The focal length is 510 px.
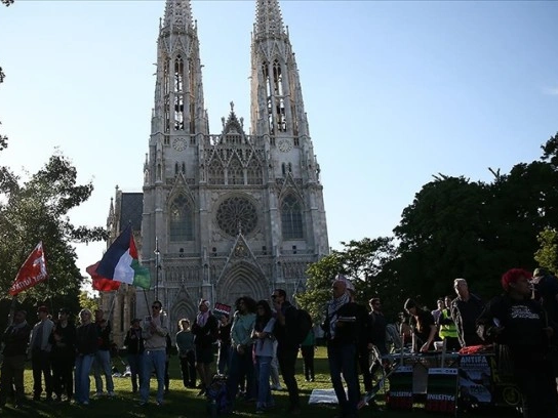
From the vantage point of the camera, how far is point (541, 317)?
5.08 meters

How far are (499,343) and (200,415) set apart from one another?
15.5 feet

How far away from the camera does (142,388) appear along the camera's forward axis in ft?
29.5

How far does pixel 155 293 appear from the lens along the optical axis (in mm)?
41271

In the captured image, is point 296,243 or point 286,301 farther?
point 296,243

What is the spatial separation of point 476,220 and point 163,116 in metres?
30.9

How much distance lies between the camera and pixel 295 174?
48.2 m

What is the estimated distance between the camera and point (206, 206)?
4517 cm

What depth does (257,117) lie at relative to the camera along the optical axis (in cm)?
5058

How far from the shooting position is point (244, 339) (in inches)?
352

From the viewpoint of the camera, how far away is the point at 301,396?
971cm

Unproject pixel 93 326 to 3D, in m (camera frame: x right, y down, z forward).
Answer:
(-3.73, 2.36, 10.09)

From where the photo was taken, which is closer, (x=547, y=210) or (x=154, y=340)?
(x=154, y=340)

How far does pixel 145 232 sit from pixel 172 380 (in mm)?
29325

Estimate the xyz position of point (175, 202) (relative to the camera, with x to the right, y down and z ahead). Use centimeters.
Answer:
(-931, -60, 4549)

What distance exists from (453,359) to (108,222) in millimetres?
60626

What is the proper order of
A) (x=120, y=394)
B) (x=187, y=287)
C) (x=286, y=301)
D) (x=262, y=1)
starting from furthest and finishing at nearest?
(x=262, y=1), (x=187, y=287), (x=120, y=394), (x=286, y=301)

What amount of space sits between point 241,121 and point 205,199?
9.45 metres

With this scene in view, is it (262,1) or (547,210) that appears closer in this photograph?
(547,210)

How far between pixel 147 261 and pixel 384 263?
20303 millimetres

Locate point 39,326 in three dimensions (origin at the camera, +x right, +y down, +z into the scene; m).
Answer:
(-4.88, 2.39, 10.18)

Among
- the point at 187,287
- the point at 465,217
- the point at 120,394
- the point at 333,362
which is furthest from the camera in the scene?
the point at 187,287

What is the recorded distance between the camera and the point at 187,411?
8317mm
